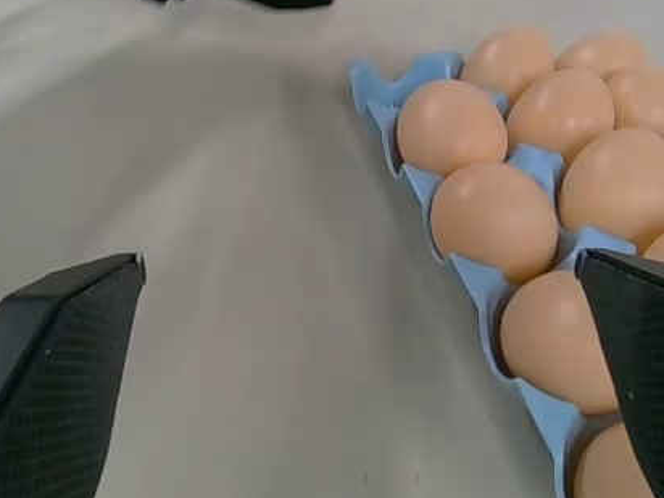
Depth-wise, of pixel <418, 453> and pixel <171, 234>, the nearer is pixel <418, 453>.
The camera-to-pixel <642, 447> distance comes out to 0.086 meters.
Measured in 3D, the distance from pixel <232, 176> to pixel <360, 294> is 0.086 meters.
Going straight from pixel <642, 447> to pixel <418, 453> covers 0.117 meters.
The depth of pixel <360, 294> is 0.239 meters.
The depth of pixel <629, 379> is 0.089 meters.
